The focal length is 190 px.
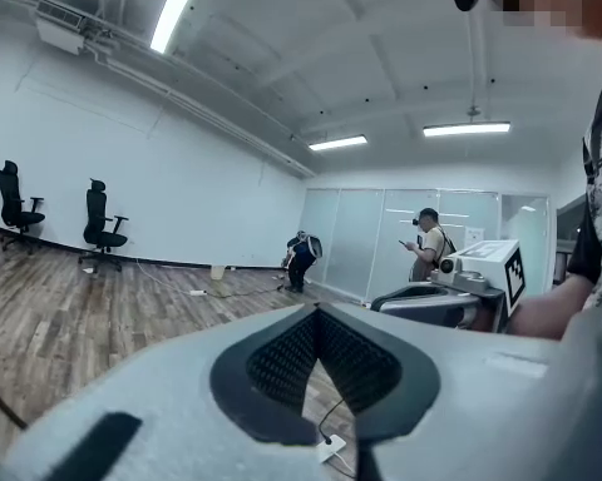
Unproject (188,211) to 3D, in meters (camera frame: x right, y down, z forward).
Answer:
(-2.104, -0.509, 3.274)

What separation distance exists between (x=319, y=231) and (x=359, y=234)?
1086mm

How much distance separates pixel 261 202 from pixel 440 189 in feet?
12.811

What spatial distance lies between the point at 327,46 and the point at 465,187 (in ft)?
10.959

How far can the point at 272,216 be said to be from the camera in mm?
4783

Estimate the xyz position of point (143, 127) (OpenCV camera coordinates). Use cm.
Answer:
(-266.9, -179.4, 233.8)

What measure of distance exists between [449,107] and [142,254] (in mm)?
5812

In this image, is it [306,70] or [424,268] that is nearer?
[424,268]

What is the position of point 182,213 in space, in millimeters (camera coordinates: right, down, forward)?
(-2190, -452, 3202)

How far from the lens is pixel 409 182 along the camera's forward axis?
3452 millimetres

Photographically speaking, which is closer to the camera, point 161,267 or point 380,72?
point 380,72

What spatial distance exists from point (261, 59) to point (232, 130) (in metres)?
1.368

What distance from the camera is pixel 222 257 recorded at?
3985mm

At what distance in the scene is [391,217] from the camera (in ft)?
11.881

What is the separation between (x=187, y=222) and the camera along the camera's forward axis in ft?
10.824

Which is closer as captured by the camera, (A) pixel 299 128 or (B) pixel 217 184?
(B) pixel 217 184

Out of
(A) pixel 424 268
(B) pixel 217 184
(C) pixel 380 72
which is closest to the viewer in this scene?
(A) pixel 424 268

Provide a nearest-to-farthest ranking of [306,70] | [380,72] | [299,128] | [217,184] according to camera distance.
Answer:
[380,72] → [306,70] → [217,184] → [299,128]

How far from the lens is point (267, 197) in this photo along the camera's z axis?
4.582 metres

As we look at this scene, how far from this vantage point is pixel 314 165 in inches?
202.75

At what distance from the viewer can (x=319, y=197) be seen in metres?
4.906

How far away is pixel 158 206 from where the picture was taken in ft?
9.371

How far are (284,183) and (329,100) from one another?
2.381 meters
